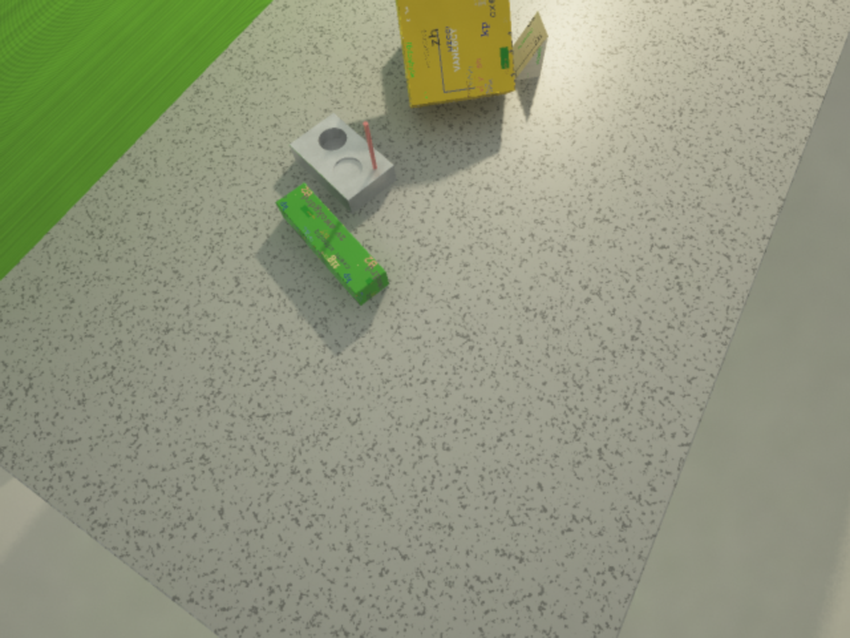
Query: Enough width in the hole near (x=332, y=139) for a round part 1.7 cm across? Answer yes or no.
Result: Yes.
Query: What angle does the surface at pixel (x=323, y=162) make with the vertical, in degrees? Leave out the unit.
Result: 90
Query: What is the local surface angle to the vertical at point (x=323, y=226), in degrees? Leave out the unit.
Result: 90
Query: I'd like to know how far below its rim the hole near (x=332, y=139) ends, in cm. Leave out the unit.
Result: 1.5
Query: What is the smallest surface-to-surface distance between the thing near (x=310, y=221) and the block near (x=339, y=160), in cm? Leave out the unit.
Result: 1.9
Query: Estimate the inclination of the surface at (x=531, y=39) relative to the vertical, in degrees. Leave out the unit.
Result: 31
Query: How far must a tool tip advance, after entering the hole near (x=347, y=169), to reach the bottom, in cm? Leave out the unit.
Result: 0.3
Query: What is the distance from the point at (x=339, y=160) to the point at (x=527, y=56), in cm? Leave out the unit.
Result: 24.3
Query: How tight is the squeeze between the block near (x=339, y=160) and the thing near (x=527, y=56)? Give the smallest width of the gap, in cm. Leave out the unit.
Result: 18.9
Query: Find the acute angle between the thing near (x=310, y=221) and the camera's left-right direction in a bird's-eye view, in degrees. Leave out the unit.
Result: 50
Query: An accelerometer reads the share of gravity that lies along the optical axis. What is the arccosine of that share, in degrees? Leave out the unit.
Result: 22
